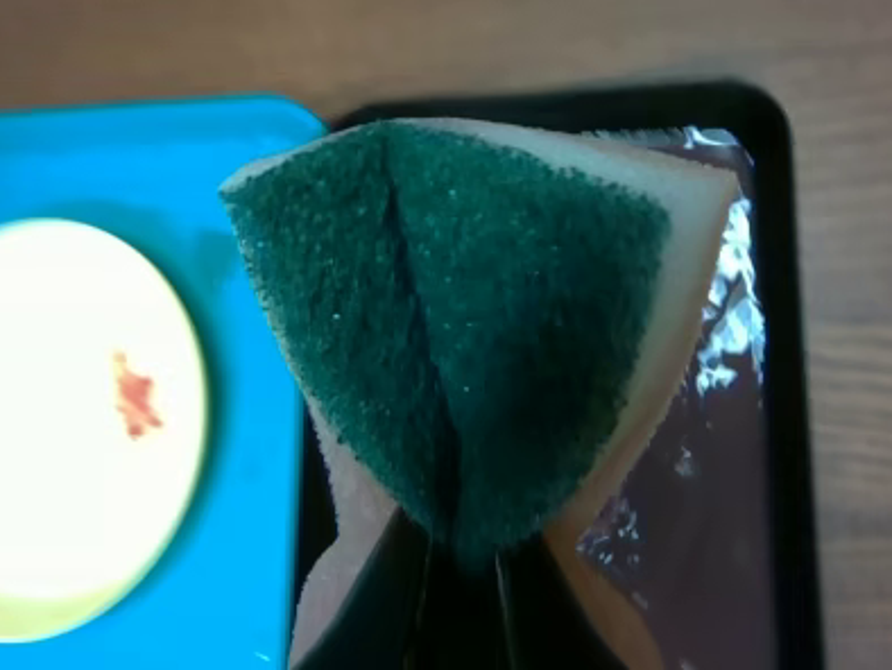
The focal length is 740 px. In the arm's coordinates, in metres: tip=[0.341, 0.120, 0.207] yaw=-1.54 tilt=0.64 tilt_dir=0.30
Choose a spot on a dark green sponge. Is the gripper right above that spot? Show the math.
Dark green sponge: pixel (453, 261)
Going straight down, the gripper lands at: (562, 442)
Offset right in the image: about 0.002 m
Offset up in the image: about 0.032 m
Image right, in the arm's axes = (cos(yaw), sin(yaw)) = (cos(-1.54), sin(-1.54)) = (0.031, -1.000)
Image up, in the arm's axes = (-sin(yaw), cos(yaw)) = (1.000, 0.031)
Move = offset right * image right + offset up * image up = 0.002 * (0.031, -1.000) + 0.032 * (1.000, 0.031) = (0.032, -0.001) m
New position = tip + move = (0.341, 0.120) + (0.032, -0.001) = (0.373, 0.119) m
Length of the move = sqrt(0.032^2 + (-0.001)^2) = 0.032 m
Lined up (within 0.02 m)? 0.032 >= 0.02, so no
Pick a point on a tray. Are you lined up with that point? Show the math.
Tray: pixel (121, 168)
Going straight down, the gripper lands at: (562, 442)
Offset right in the image: about -0.222 m
Offset up in the image: about 0.131 m
Image right, in the arm's axes = (cos(yaw), sin(yaw)) = (cos(-1.54), sin(-1.54)) = (0.031, -1.000)
Image up, in the arm's axes = (-sin(yaw), cos(yaw)) = (1.000, 0.031)
Move = offset right * image right + offset up * image up = -0.222 * (0.031, -1.000) + 0.131 * (1.000, 0.031) = (0.124, 0.226) m
New position = tip + move = (0.341, 0.120) + (0.124, 0.226) = (0.465, 0.346) m
Length of the move = sqrt(0.124^2 + 0.226^2) = 0.258 m
Lined up (within 0.02 m)? 0.258 >= 0.02, so no
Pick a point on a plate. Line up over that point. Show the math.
Plate: pixel (30, 394)
Going straight down, the gripper lands at: (562, 442)
Offset right in the image: about -0.257 m
Offset up in the image: about 0.016 m
Image right, in the arm's axes = (cos(yaw), sin(yaw)) = (cos(-1.54), sin(-1.54)) = (0.031, -1.000)
Image up, in the arm's axes = (-sin(yaw), cos(yaw)) = (1.000, 0.031)
Move = offset right * image right + offset up * image up = -0.257 * (0.031, -1.000) + 0.016 * (1.000, 0.031) = (0.008, 0.257) m
New position = tip + move = (0.341, 0.120) + (0.008, 0.257) = (0.349, 0.377) m
Length of the move = sqrt(0.008^2 + 0.257^2) = 0.257 m
Already lined up (within 0.02 m)? 0.257 >= 0.02, so no
